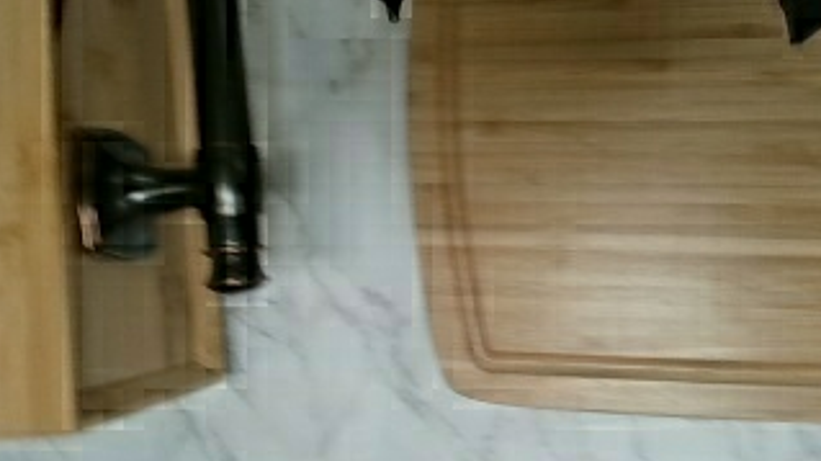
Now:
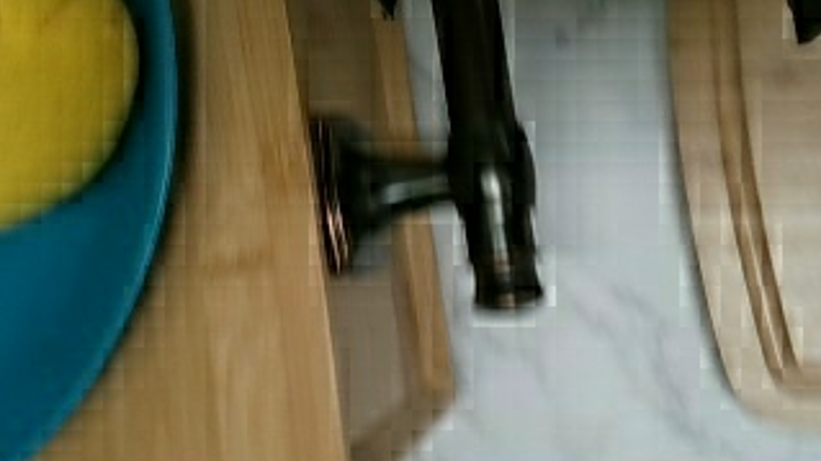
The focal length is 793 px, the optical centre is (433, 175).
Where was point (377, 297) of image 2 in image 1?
[131, 279]
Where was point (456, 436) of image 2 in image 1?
[226, 414]
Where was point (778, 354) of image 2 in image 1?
[477, 342]
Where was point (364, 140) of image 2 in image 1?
[136, 152]
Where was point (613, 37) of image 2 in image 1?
[374, 85]
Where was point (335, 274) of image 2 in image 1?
[87, 254]
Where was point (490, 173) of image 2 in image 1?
[222, 182]
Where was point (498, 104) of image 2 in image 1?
[235, 128]
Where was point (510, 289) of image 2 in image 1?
[237, 274]
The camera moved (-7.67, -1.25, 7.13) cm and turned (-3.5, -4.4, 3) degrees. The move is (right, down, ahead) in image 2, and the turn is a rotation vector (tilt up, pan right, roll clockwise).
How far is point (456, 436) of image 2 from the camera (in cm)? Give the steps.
In image 1: (226, 414)
Lens distortion: small
Corrected for the turn = (226, 414) rotated by (3.5, 4.4, -3) degrees = (304, 367)
Parallax in x = 304 − 456 = -152 px
Pixels from centre = 304 − 433 = -129 px
Depth = (focal length × move right − pixels from centre × move ahead) ÷ parallax = (793 × (-7.67) − (-129) × 7.13) ÷ (-152) = (-6082.31 − (-919.77)) ÷ (-152) = -5162.54 ÷ (-152) = 34.0 cm
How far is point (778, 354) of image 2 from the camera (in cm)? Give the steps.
In image 1: (477, 342)
Lens distortion: small
Corrected for the turn = (477, 342) rotated by (3.5, 4.4, -3) degrees = (545, 289)
Parallax in x = 545 − 778 = -233 px
Pixels from centre = 545 − 433 = 112 px
Depth = (focal length × move right − pixels from centre × move ahead) ÷ parallax = (793 × (-7.67) − 112 × 7.13) ÷ (-233) = (-6082.31 − 798.56) ÷ (-233) = -6880.87 ÷ (-233) = 29.5 cm
